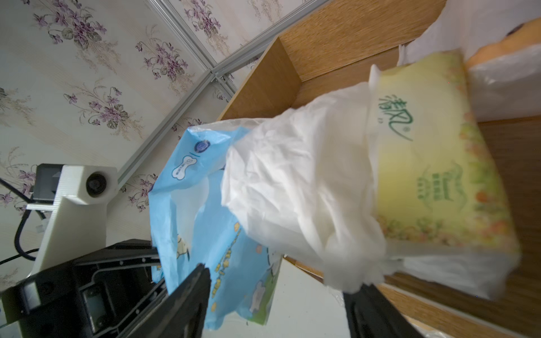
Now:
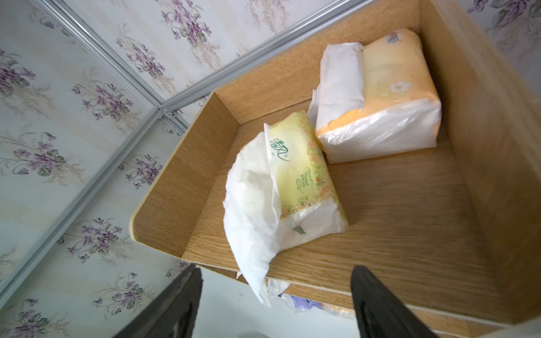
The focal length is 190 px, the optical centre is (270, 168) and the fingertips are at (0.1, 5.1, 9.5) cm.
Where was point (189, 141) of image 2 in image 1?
[247, 92]
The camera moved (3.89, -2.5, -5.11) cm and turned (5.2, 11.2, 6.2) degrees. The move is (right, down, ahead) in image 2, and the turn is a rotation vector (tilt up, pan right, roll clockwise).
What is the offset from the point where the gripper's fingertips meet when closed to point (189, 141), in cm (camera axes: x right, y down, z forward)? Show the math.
In image 1: (247, 92)
Lens distortion: small, but non-square pixels can throw off triangulation
Depth ~ 29.4 cm
Right of the camera ~ -12.6 cm
Down from the camera ~ -3.9 cm
Offset = (right, down, depth) - fingertips = (-12.6, -3.9, 29.4) - (0.1, 5.1, 9.5) = (-12.7, -9.0, 19.9) cm
Between the fingers? no
